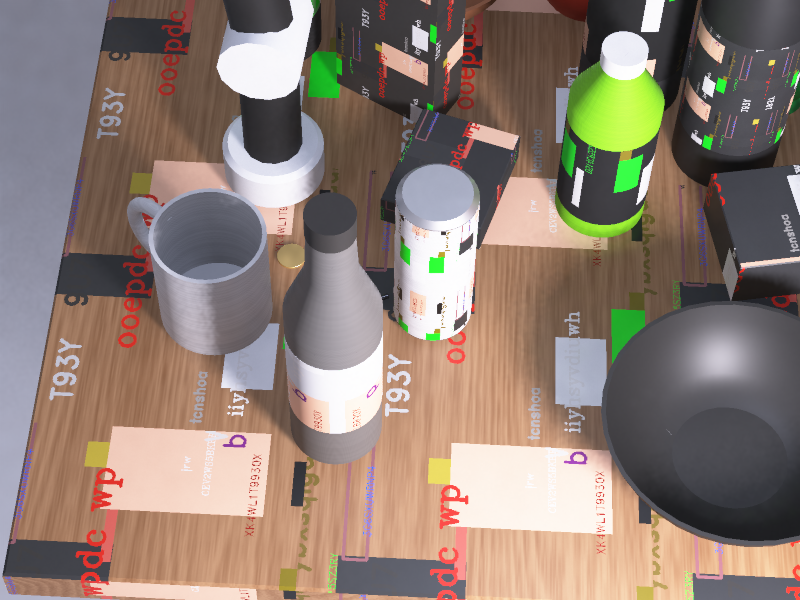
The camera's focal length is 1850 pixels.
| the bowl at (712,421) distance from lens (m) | 1.21 |
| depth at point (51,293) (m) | 2.37 |
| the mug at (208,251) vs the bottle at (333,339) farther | mug |
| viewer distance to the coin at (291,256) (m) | 1.29 |
